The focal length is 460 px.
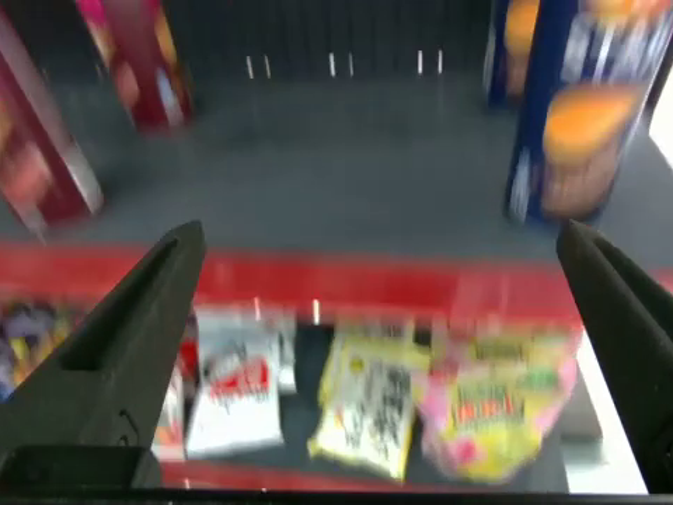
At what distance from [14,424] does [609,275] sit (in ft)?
0.38

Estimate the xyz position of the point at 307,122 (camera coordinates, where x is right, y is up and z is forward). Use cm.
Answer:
(-2.9, 12.9, 46.1)

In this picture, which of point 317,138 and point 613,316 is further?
point 317,138

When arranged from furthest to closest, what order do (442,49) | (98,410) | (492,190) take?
1. (442,49)
2. (492,190)
3. (98,410)

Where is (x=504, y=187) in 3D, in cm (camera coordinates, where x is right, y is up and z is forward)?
(12.8, 5.0, 35.1)

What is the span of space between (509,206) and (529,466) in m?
0.46

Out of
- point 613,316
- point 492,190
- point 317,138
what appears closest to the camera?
point 613,316

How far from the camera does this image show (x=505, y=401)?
0.53 meters

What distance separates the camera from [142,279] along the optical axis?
0.330 feet

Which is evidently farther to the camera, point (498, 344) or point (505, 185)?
point (498, 344)

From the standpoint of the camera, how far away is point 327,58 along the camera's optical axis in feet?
1.72

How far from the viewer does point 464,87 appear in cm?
49.1

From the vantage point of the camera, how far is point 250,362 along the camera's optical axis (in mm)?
707

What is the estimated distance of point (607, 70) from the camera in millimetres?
228

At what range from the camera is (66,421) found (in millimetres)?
71

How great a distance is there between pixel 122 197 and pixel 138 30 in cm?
15.2

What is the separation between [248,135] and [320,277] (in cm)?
20.9

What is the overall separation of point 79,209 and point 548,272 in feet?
1.12

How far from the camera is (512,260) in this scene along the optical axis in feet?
0.96

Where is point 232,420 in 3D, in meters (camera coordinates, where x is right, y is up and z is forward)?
(-0.150, -0.241, 0.668)

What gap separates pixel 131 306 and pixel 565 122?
245 mm

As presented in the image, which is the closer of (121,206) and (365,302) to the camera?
(365,302)

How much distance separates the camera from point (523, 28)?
36.7 centimetres
